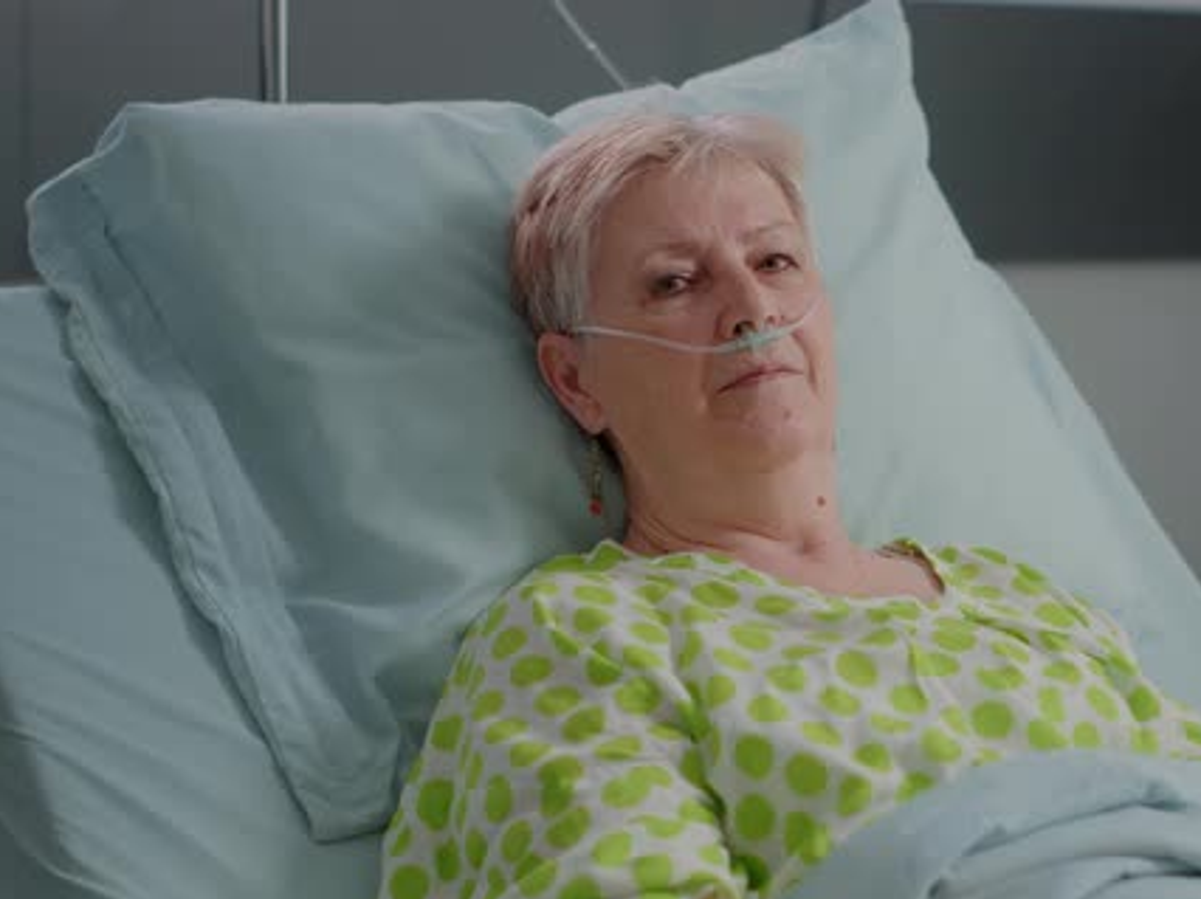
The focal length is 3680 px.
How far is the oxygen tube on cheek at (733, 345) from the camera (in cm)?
210.2
